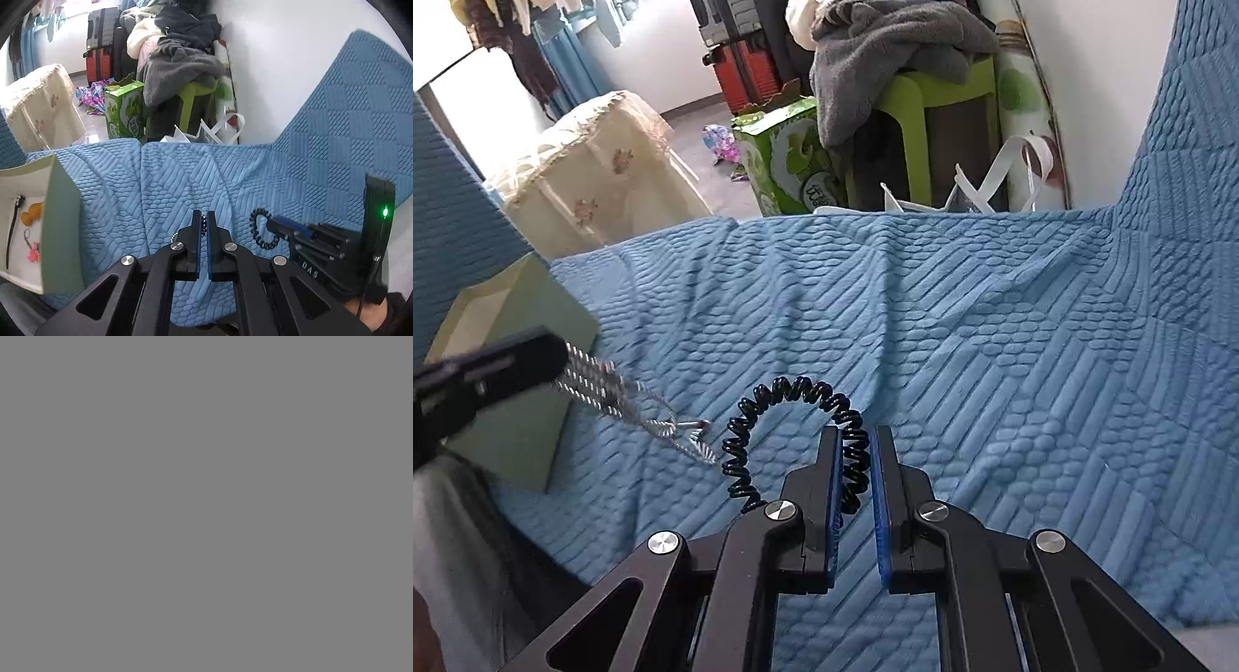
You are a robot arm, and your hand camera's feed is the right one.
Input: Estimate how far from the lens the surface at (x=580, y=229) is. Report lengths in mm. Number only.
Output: 559
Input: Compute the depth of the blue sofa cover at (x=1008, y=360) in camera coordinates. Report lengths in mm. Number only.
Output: 225
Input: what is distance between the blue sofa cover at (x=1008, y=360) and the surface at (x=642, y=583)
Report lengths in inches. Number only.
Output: 9.1
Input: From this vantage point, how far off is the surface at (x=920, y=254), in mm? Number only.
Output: 291
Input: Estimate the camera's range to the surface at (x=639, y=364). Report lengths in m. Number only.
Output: 0.288
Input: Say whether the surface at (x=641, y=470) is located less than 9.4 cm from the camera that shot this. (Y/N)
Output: N
